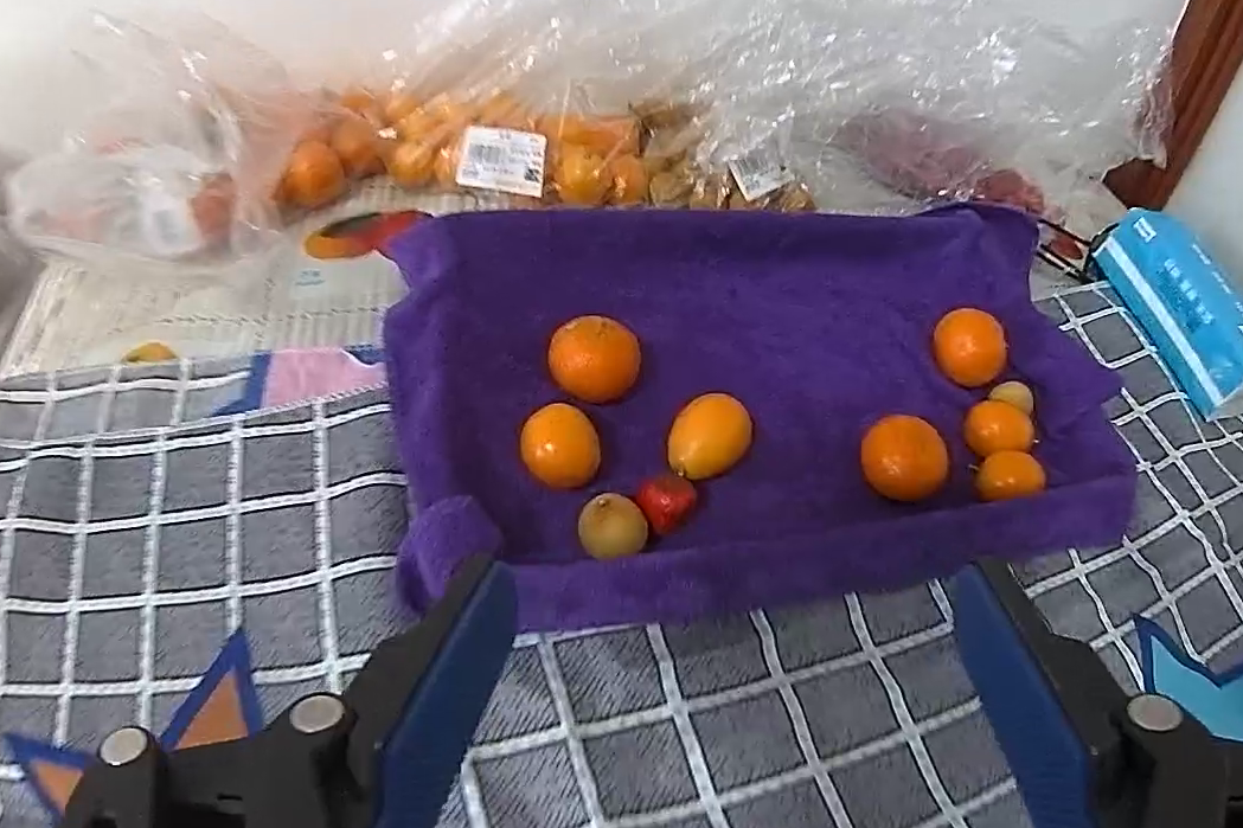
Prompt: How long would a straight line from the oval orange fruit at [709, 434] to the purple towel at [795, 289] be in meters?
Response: 0.144

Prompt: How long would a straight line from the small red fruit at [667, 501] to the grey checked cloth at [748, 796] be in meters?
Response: 0.117

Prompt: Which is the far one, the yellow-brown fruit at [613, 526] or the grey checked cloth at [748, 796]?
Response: yellow-brown fruit

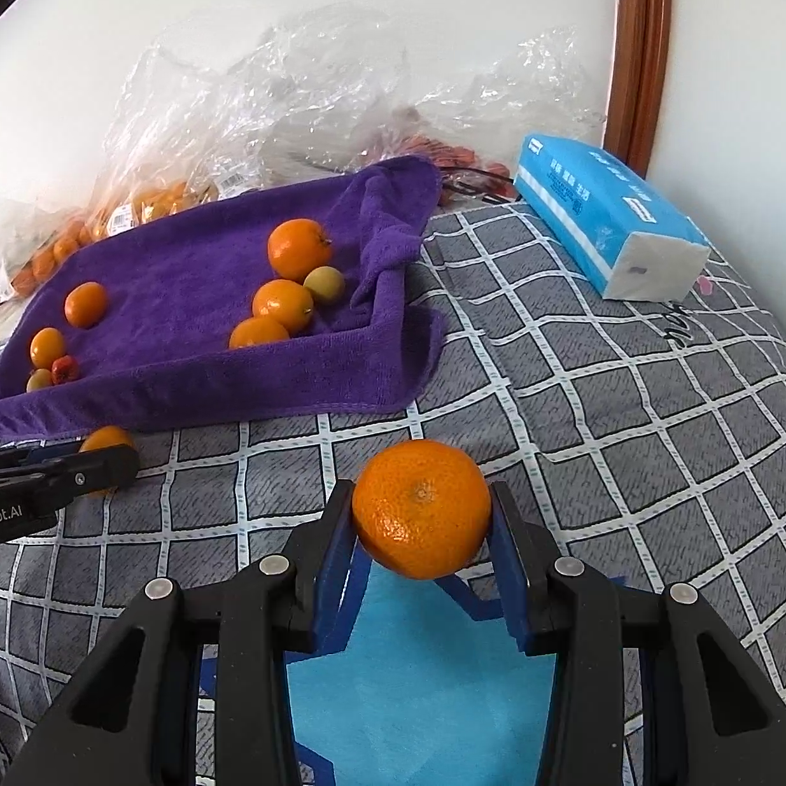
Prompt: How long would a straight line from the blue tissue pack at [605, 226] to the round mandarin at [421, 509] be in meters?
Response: 0.200

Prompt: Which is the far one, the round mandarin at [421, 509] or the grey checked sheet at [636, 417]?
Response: grey checked sheet

